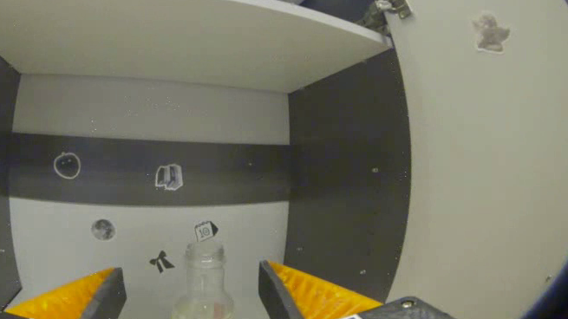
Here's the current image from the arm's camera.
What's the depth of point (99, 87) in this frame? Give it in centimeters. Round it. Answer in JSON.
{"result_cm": 36}
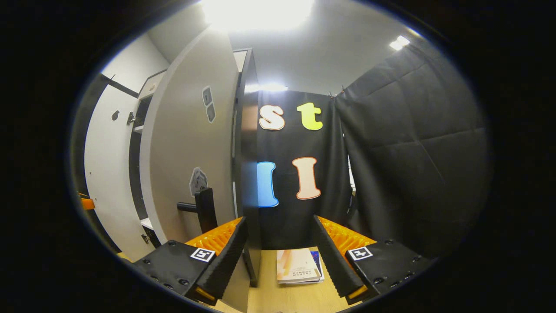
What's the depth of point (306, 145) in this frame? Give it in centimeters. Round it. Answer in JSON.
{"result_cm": 95}
